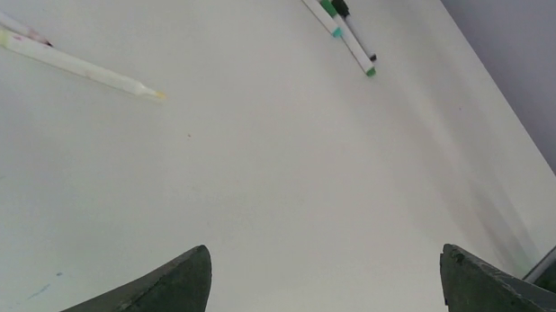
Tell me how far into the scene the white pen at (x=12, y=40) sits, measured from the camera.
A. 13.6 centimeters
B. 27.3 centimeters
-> B
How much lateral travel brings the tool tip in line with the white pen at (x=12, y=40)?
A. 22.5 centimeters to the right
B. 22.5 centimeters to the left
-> B
